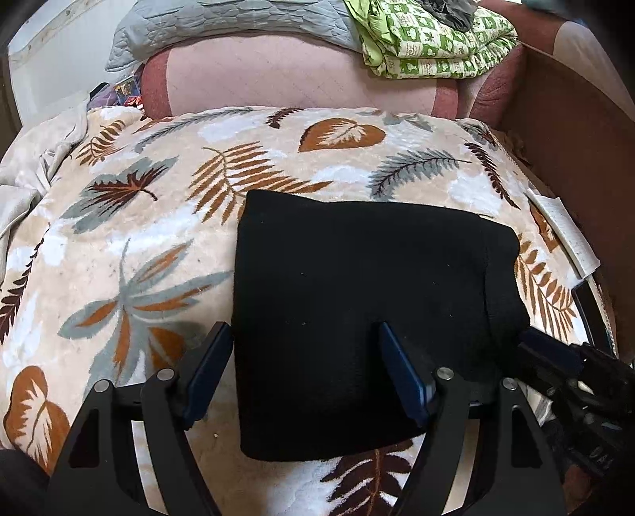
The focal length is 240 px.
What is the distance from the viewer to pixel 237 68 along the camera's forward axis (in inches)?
15.12

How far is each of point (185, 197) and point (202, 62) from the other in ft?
1.276

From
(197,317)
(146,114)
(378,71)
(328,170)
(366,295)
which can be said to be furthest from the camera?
(146,114)

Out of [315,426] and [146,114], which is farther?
[146,114]

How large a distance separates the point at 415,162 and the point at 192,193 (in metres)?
0.291

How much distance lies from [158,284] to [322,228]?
0.448 ft

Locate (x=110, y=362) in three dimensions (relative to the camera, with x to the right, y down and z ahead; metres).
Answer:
(-0.144, 0.076, 0.126)

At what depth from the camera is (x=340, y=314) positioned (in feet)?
0.393

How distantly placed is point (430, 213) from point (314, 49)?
0.470 meters

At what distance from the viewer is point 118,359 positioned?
129mm

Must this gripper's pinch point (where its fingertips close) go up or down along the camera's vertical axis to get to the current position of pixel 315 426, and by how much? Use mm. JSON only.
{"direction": "down", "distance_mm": 44}

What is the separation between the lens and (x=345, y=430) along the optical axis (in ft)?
0.311

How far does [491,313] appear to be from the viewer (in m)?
0.120

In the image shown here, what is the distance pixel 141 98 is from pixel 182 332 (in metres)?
0.601

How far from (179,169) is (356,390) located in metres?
0.303

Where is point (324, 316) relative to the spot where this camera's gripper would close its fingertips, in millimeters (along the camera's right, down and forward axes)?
(10, -7, -11)

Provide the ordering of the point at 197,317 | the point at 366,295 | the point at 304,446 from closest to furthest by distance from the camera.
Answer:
the point at 304,446 < the point at 366,295 < the point at 197,317

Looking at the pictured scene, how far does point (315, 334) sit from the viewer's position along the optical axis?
115 mm

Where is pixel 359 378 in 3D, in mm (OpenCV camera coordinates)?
(26, 57, 106)

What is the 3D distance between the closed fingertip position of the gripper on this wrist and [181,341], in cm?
8.9

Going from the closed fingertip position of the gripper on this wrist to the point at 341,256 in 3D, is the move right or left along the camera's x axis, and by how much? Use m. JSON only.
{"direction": "right", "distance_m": 0.020}

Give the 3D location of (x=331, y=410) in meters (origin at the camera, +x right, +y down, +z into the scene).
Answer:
(0.013, 0.071, 0.100)

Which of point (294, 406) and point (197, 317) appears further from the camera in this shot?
point (197, 317)

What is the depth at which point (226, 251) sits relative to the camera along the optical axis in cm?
19.5

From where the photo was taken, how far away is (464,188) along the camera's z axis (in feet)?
0.892

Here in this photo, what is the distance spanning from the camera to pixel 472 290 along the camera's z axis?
12.8cm

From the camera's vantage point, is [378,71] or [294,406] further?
[378,71]
